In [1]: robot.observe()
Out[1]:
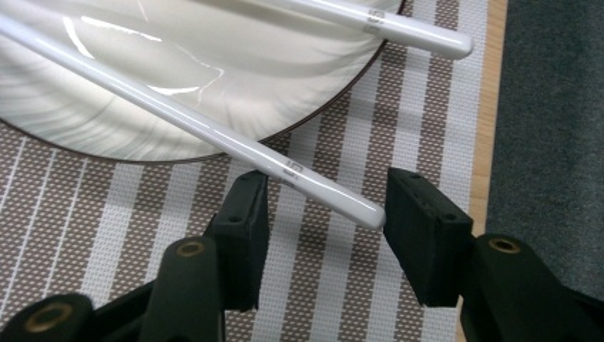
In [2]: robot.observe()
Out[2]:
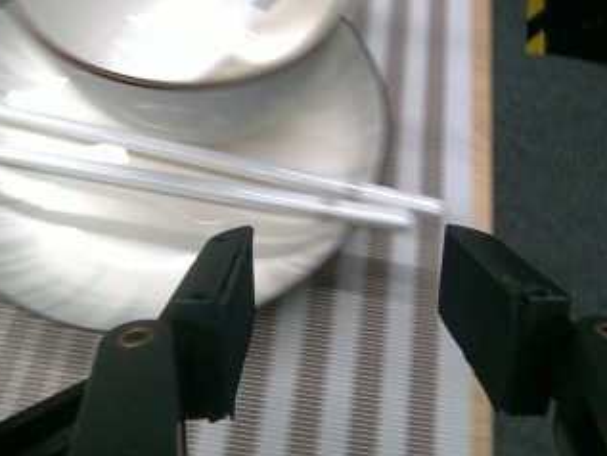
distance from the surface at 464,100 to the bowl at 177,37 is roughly 15 centimeters
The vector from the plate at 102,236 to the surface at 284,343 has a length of 9 centimeters.
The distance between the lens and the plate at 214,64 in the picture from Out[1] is 13 centimeters.
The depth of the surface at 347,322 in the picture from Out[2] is 17 centimeters.
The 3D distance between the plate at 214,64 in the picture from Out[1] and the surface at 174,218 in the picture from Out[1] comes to 7 centimeters.
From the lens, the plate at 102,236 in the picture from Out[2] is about 17 centimeters away.
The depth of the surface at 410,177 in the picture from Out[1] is 9 centimeters.
